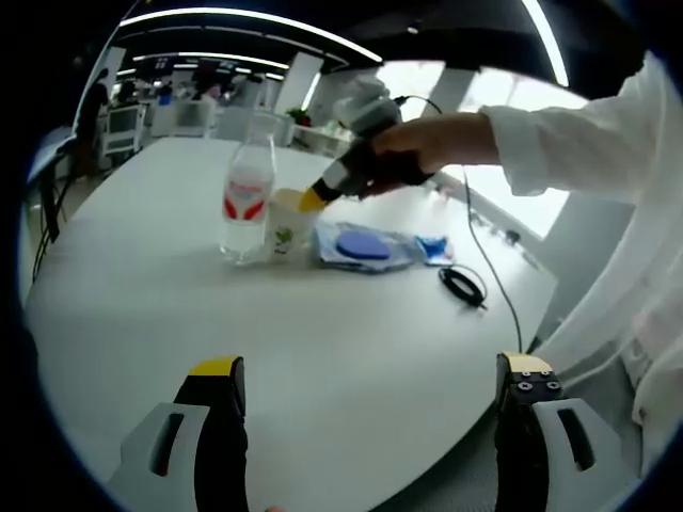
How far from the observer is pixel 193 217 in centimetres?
28.6

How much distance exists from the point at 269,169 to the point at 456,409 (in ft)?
1.08

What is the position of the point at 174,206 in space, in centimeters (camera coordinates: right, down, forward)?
(-32.9, -9.8, 28.3)

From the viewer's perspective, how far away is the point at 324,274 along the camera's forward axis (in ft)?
1.01

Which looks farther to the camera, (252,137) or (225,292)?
(225,292)

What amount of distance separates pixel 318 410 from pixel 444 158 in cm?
26.8

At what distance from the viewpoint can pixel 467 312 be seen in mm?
375

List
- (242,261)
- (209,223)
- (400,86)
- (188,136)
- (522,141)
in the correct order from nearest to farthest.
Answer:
(522,141), (242,261), (209,223), (188,136), (400,86)

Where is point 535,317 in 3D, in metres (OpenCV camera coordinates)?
(0.488, 0.156, 0.495)

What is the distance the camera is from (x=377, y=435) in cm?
15.2

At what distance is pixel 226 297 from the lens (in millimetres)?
208

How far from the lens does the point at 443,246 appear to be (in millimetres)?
537

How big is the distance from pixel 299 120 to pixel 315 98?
8.461ft

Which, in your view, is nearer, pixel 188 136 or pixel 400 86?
pixel 188 136

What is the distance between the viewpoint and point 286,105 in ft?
13.71

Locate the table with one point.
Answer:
(159, 309)

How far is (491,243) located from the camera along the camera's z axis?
97.2 centimetres

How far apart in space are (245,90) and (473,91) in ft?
9.17

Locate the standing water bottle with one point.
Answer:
(248, 203)
